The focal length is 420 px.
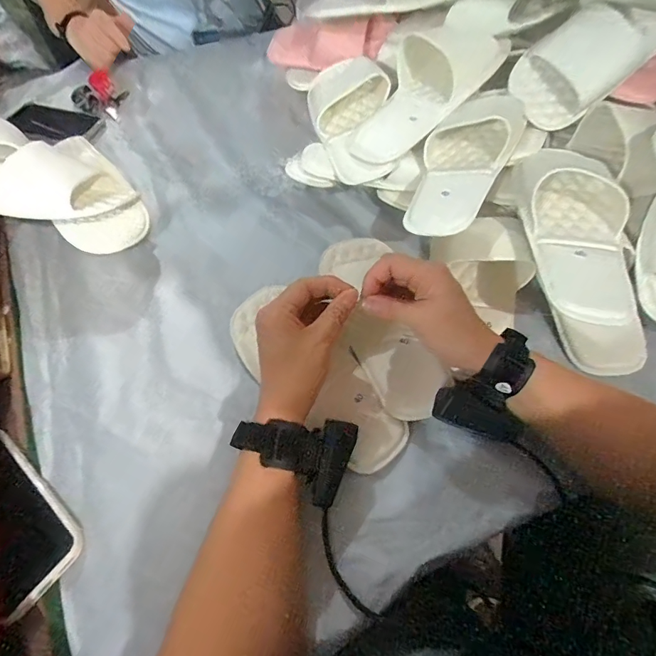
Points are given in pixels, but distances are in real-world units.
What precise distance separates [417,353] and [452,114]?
0.287m

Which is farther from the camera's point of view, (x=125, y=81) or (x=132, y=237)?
(x=125, y=81)

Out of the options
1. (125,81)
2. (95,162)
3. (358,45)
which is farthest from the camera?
(125,81)

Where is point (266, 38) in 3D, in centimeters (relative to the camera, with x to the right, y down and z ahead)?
(-12.4, -58.5, 85.7)

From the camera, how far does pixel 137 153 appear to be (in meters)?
0.650

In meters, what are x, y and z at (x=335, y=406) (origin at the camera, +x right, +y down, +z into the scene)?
(0.007, 0.076, 0.408)

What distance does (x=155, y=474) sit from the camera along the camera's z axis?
39.4cm

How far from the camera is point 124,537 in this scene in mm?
363

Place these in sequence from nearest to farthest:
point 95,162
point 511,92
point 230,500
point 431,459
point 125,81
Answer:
point 230,500, point 431,459, point 511,92, point 95,162, point 125,81

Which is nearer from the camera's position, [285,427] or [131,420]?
[285,427]

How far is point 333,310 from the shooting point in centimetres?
36.3

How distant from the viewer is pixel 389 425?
0.396m

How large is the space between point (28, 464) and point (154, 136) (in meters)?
0.541

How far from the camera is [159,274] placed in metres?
0.518

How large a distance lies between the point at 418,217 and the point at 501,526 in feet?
1.028

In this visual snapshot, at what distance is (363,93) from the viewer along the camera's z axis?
59.3cm

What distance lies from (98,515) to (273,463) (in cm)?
18.0

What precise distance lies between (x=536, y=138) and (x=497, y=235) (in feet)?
0.440

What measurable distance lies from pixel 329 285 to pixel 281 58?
0.637m

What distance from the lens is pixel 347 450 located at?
371 millimetres

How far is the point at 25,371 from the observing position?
1.469 feet

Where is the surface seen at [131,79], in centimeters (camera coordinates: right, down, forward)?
(-37.0, -46.8, 79.9)

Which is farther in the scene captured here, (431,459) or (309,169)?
(309,169)
